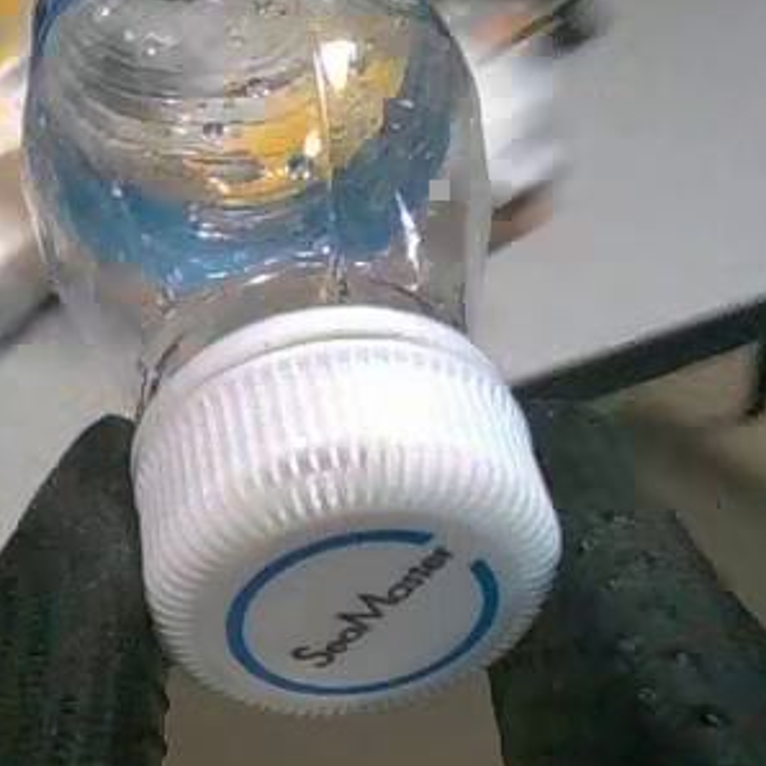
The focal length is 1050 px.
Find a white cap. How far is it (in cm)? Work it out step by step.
Pixel: (345, 515)
Opposite edges: (143, 547), (537, 468)
Apparent size = √((537 − 143)² + (547 − 468)²) = 402 px
Physical size ≈ 2.7 cm
Distance = focal length × physical size ÷ apparent size = 1050 × 2.7 ÷ 402 = 7.1 cm
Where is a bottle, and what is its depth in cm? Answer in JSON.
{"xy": [260, 199], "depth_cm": 9.6}
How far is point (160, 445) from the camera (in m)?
0.074
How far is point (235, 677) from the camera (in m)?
0.076
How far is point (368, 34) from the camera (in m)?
0.102
